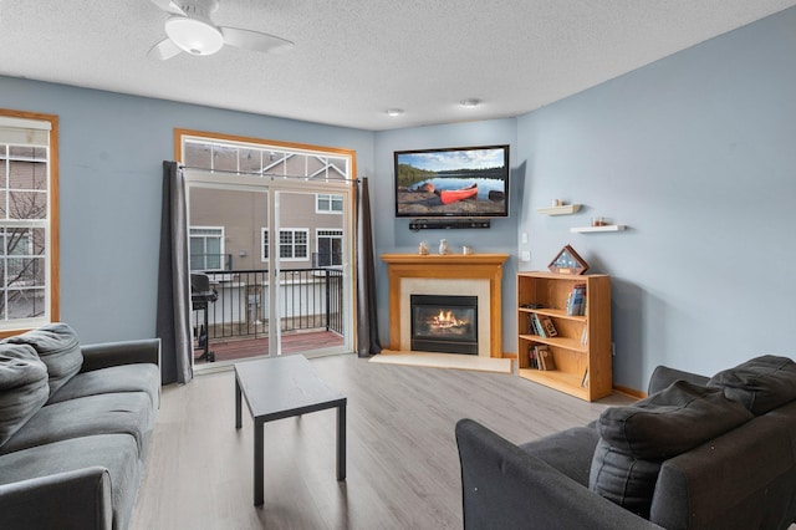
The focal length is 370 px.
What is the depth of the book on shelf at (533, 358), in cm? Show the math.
Endpoints: (532, 344), (534, 368)
Physical size ≈ 25.3 cm
Apparent size = √((534 - 532)² + (368 - 344)²) = 24 px
Depth = focal length · physical size / apparent size = 370 · 25.3 / 24 = 390.0 cm
